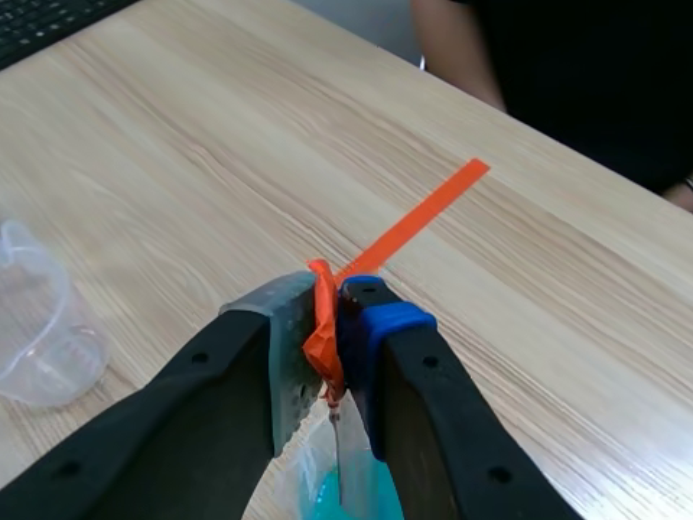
**Estimate depth: the keyboard at <39, 9>. Measure in centimeters.**
It's roughly 71.5 cm from the lens.

**how much behind the point at <415, 133> is the point at <51, 12>
Measure in centimeters.**
The gap is 17.4 cm.

**What's the distance to the point at <107, 295> from the camera position? Measure in centimeters.**
The camera is 47.2 cm from the point at <107, 295>.

**Which is more close to camera, the point at <348, 204> or the point at <23, 3>?**
That would be the point at <348, 204>.

**which one is more distant the point at <41, 84> or the point at <448, 451>**
That would be the point at <41, 84>.

**How far are the keyboard at <39, 9> and the point at <415, 133> from each other? Measure in centimeters.**
Around 50.4 cm, point to point.

**What is the distance between the point at <348, 204> and the point at <41, 84>, measured point to point? Measure in centimeters.**
Somewhere around 40.1 cm.

